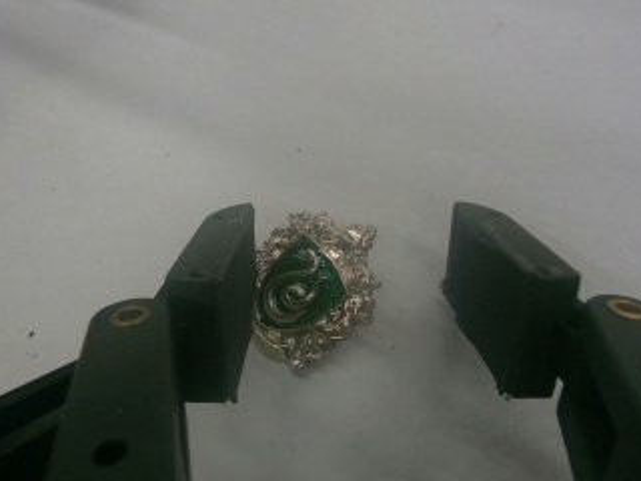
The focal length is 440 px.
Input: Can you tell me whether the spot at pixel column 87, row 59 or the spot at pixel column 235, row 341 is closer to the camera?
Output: spot at pixel column 235, row 341
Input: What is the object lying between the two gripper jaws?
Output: It is an ornate metallic badge with a green shield-shaped centre.
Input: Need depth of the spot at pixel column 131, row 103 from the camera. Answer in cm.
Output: 14.9
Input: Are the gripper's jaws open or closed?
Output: The gripper's jaws are open.
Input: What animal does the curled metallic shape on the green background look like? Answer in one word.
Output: Snake
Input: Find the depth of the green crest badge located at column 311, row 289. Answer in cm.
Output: 10.1
